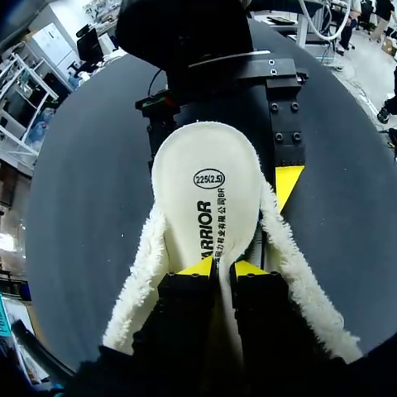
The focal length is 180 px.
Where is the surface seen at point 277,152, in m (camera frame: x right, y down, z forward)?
(0.049, -0.029, 0.100)

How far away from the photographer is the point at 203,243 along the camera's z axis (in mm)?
92

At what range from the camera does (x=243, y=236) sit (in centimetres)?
8.6

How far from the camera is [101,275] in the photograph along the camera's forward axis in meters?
0.16

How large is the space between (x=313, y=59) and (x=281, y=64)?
20.2 centimetres

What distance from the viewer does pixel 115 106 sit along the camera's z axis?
24.1cm

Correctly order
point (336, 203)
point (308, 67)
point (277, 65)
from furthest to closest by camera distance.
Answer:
point (308, 67) > point (336, 203) > point (277, 65)

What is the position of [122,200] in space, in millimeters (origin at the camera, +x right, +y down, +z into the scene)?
(-81, 2, 175)

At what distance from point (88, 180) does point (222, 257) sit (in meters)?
0.21

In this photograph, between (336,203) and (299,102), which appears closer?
(336,203)

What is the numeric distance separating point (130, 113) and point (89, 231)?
166 millimetres

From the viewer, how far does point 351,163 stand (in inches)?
4.53

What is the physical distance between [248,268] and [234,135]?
0.208ft

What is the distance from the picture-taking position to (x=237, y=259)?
88 millimetres

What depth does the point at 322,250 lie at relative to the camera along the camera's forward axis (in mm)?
108

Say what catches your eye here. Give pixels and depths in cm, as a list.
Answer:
- cream insole (207, 190): 8.6 cm

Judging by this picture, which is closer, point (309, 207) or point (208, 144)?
point (208, 144)

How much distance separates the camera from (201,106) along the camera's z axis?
0.18m
